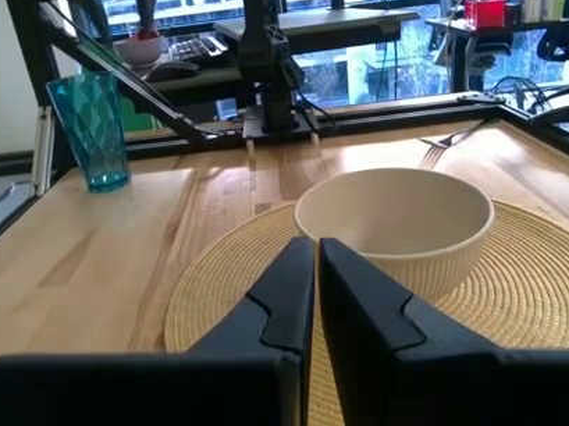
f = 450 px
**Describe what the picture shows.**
A robot gripper faces a cream bowl on a round woven placemat on a wooden table, with a teal cup to the left, a fork behind the bowl, and desks by windows in the background.

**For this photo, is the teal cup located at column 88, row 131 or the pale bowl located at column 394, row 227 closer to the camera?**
The pale bowl is the nearer one.

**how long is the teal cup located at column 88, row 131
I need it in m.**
Roughly 0.16 m.

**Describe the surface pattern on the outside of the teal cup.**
It has a faceted, diamond-like pattern.

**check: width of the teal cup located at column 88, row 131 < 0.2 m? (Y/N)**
Y

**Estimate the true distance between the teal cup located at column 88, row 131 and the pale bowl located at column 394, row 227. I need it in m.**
It comes to 0.43 m.

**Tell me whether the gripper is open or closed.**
The gripper is closed, with its two dark fingers together.

